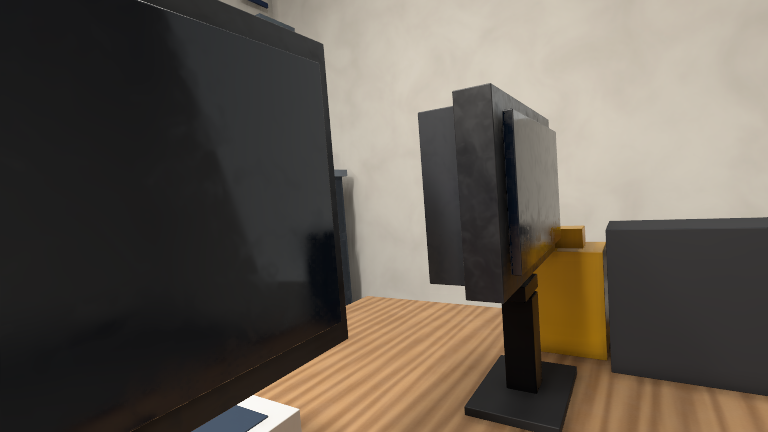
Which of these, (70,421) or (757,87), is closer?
(70,421)

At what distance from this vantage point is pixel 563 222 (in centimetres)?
232.7

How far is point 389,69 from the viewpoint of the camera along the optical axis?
2832 mm

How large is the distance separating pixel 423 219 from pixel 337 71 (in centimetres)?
133.5

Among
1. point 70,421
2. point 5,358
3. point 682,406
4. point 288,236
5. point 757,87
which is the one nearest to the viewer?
point 5,358

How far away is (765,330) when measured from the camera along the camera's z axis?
2.424ft

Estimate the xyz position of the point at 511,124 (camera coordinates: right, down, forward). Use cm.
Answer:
(19.0, -13.6, 59.2)

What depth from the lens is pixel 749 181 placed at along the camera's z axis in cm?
188.3

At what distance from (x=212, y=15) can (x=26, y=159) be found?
19.7 centimetres

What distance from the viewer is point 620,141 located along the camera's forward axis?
7.021 ft

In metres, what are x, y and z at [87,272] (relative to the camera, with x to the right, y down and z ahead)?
(-0.182, 0.035, 0.244)

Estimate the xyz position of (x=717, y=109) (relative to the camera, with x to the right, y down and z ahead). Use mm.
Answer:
(1611, -514, 1919)

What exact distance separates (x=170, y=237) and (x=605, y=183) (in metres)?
2.362

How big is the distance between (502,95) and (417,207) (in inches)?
86.84

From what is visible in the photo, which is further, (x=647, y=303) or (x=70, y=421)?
(x=647, y=303)

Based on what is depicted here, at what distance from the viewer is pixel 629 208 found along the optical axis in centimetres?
214.7

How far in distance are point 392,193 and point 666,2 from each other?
1.870 m

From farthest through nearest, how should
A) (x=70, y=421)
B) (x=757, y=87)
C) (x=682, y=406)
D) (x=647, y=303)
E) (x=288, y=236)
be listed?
(x=757, y=87) → (x=647, y=303) → (x=682, y=406) → (x=288, y=236) → (x=70, y=421)

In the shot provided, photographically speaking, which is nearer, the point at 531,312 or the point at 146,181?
the point at 146,181

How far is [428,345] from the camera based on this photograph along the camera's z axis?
1.112 metres

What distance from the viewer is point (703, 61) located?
192.9 centimetres

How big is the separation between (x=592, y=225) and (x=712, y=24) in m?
1.102

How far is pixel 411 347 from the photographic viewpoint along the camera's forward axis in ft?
3.634
